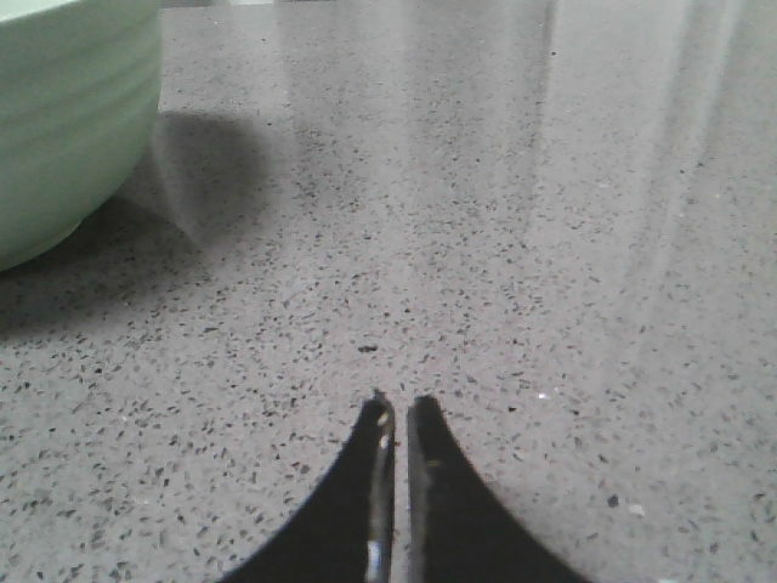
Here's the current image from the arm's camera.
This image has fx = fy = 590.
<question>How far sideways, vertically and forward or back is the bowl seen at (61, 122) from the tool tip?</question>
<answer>10.1 cm to the left; 5.1 cm up; 9.2 cm forward</answer>
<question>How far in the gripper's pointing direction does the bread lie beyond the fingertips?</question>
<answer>I'd need a view that shows the bread, and this one doesn't.</answer>
